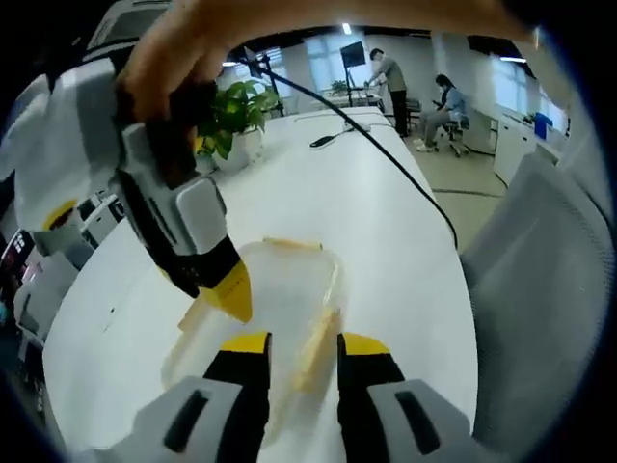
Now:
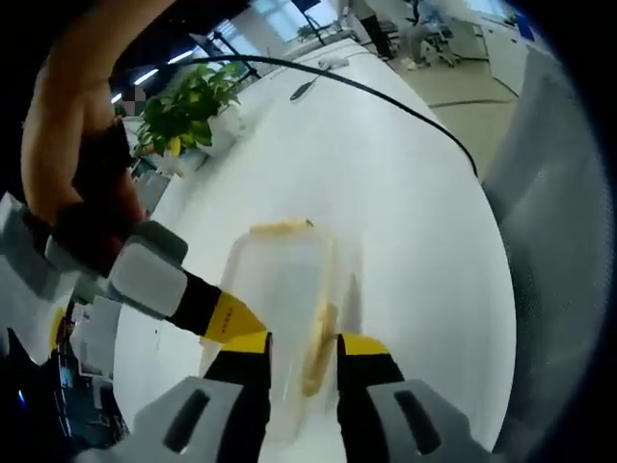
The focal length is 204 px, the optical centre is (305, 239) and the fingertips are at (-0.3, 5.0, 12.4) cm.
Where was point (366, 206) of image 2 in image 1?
[361, 252]
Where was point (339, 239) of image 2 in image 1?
[344, 265]
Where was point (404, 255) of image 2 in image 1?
[387, 297]
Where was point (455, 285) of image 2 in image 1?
[427, 329]
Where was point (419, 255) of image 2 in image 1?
[400, 300]
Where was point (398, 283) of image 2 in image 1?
[380, 318]
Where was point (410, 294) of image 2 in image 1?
[388, 330]
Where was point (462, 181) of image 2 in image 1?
[444, 250]
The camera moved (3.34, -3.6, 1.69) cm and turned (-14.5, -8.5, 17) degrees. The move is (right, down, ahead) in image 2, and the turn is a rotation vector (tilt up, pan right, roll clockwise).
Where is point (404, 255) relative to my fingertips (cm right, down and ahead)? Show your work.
Same point in image 1: (387, 297)
Lens distortion: small
Corrected for the turn = (387, 297) rotated by (14.5, 8.5, -17) degrees = (429, 215)
Parallax in y = 215 − 255 = -40 px
Pixels from centre = 215 − 239 = -24 px
Depth = (focal length × move down − pixels from centre × move ahead) ÷ parallax = (204 × (-3.6) − (-24) × 1.69) ÷ (-40) = (-734.4 − (-40.56)) ÷ (-40) = -693.84 ÷ (-40) = 17.3 cm
Right of the camera ≈ 9.2 cm
Down from the camera ≈ 1.5 cm
From the fingertips = (right, down, depth) − fingertips = (9.2, 1.5, 17.3) − (-0.3, 5.0, 12.4) = (9.5, -3.5, 4.9) cm
Is that point where the fingertips would close? no
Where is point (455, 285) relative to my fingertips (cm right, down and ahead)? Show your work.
Same point in image 1: (427, 329)
Lens distortion: large, but it has little effect on this depth
Corrected for the turn = (427, 329) rotated by (14.5, 8.5, -17) degrees = (479, 235)
Parallax in y = 235 − 285 = -50 px
Pixels from centre = 235 − 239 = -4 px
Depth = (focal length × move down − pixels from centre × move ahead) ÷ parallax = (204 × (-3.6) − (-4) × 1.69) ÷ (-50) = (-734.4 − (-6.76)) ÷ (-50) = -727.64 ÷ (-50) = 14.6 cm
Right of the camera ≈ 13.7 cm
Down from the camera ≈ 4.2 cm
From the fingertips = (right, down, depth) − fingertips = (13.7, 4.2, 14.6) − (-0.3, 5.0, 12.4) = (14.0, -0.8, 2.2) cm
Is that point where the fingertips would close? no
